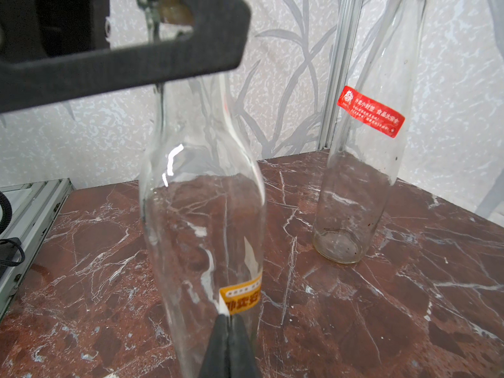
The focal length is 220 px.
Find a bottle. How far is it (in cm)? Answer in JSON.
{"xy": [370, 136], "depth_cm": 22.3}
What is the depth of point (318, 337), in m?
0.223
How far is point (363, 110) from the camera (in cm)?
22.1
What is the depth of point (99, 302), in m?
0.260
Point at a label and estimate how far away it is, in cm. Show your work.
Position in the image: (368, 110)
Opposite edges: (340, 96), (400, 128)
Span in the image = √((400 - 340)² + (128 - 96)²) = 68 px
Actual span ≈ 6.8 cm
Depth = focal length × actual span / span in the image = 220 × 6.8 / 68 = 22.0 cm
